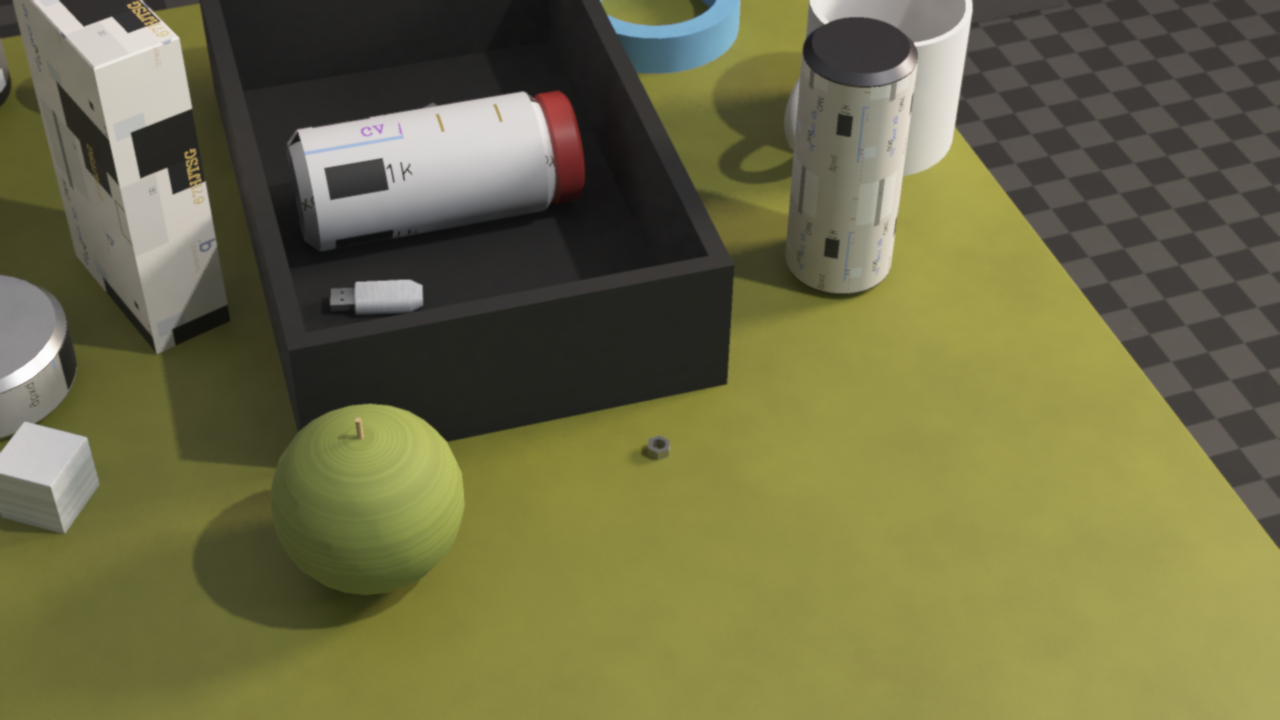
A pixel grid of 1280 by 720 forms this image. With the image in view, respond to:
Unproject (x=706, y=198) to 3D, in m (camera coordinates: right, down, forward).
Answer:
(0.035, -0.085, 1.026)

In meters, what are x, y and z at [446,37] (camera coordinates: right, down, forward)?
(-0.109, -0.181, 1.099)

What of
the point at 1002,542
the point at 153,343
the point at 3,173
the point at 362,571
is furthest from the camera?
the point at 3,173

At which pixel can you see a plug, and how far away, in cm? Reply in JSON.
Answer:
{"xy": [378, 297], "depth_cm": 94.8}

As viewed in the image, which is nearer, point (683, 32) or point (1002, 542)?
point (1002, 542)

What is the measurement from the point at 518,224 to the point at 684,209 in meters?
0.130

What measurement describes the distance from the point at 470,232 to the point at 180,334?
156 millimetres

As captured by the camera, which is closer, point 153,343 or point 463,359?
point 463,359

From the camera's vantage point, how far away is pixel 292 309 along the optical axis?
849 mm

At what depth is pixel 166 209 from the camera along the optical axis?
0.888 meters

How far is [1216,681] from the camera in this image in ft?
2.638

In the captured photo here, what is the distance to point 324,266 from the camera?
0.979 metres

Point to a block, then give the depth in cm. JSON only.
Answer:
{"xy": [46, 477], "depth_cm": 83.6}

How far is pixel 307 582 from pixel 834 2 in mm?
433

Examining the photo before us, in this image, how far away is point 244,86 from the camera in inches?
42.60

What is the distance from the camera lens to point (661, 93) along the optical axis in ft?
3.583

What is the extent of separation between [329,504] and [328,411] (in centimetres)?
8.7

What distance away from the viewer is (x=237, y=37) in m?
1.060

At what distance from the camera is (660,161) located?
930 millimetres
